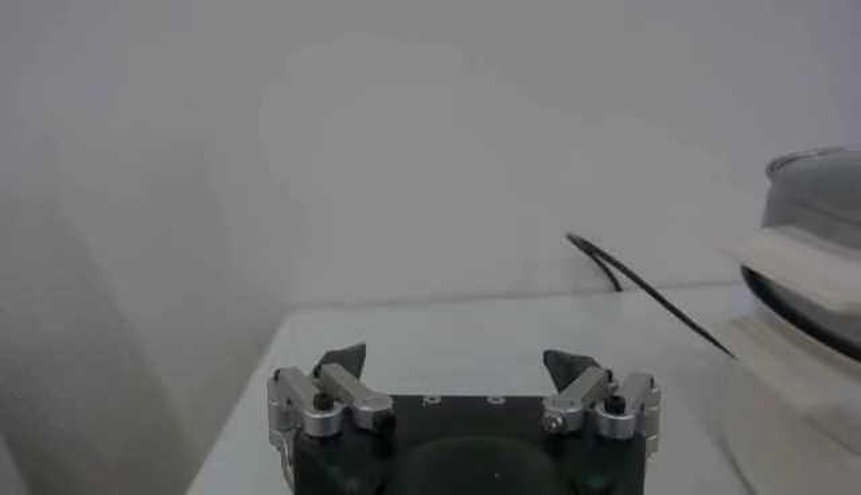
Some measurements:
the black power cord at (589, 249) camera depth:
57.6 centimeters
